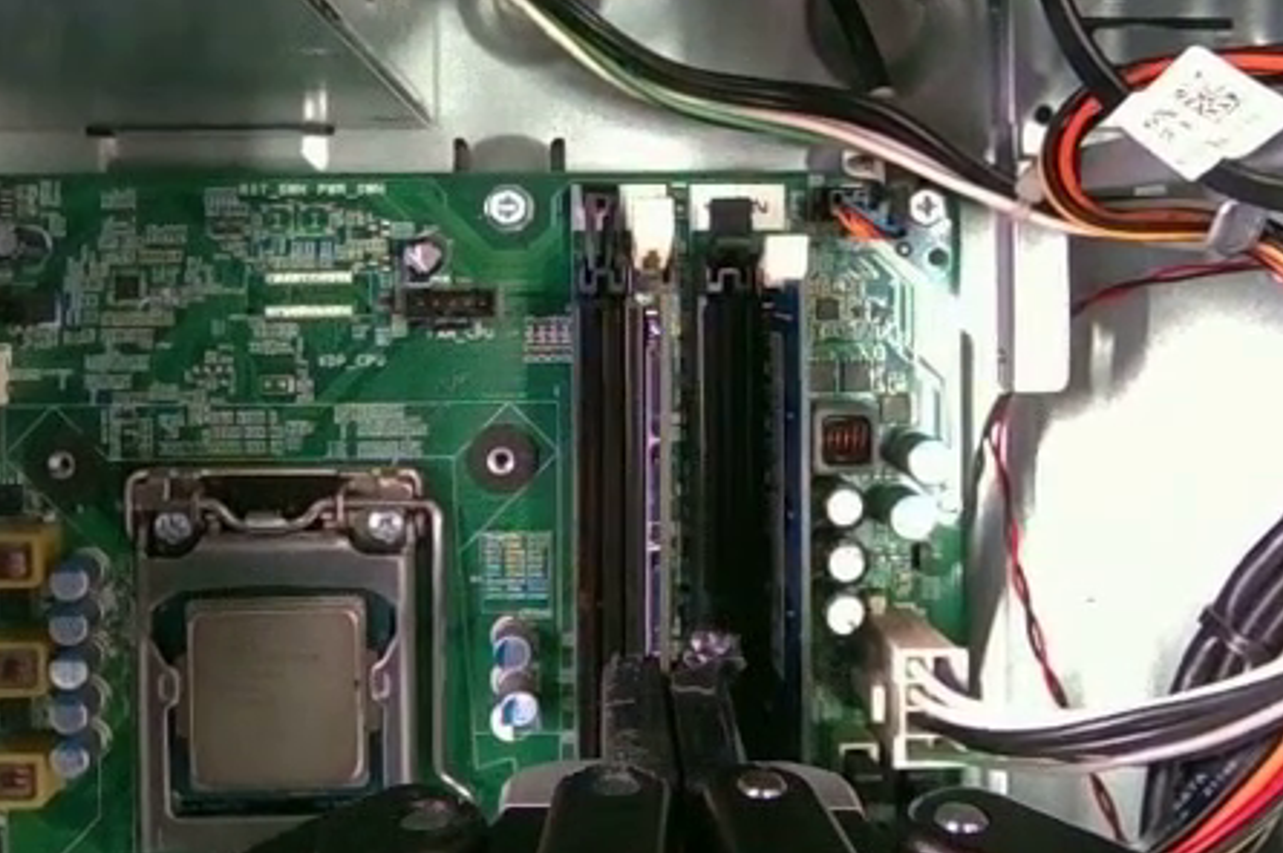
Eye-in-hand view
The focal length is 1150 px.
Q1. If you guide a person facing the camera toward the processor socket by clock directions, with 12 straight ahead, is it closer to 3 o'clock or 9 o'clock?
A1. 3 o'clock

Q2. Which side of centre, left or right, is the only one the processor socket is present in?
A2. left

